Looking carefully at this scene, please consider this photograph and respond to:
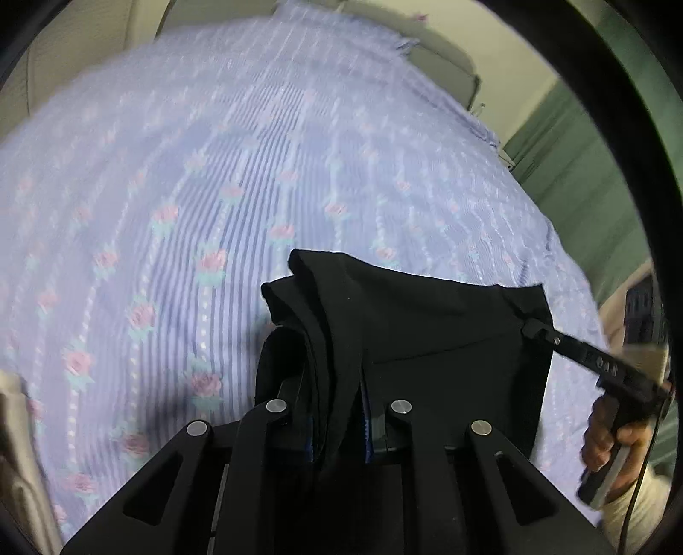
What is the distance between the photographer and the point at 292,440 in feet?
0.209

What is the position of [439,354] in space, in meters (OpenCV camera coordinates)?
(0.073, 0.047, 0.174)

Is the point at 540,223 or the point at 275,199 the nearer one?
the point at 275,199

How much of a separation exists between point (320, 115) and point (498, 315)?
14.88 inches

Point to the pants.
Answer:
(426, 324)

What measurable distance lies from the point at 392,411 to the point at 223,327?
128 mm

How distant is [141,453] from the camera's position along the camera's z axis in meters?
0.098

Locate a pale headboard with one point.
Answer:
(442, 63)

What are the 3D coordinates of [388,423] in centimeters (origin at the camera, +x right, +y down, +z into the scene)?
(1.5, 4.0, 7.0)

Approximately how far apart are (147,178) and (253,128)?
0.152 meters

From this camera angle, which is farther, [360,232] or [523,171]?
[523,171]

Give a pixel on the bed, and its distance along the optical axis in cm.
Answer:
(170, 180), 19.6 cm

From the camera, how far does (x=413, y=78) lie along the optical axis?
795mm

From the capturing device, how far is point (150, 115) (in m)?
0.228

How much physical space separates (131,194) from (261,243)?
0.140 meters

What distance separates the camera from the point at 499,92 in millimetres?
1218

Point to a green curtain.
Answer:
(571, 170)

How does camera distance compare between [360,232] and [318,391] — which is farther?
[360,232]

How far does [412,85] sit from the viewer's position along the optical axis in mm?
784

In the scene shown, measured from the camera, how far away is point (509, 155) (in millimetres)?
1541

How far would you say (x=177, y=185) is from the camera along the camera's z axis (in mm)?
197
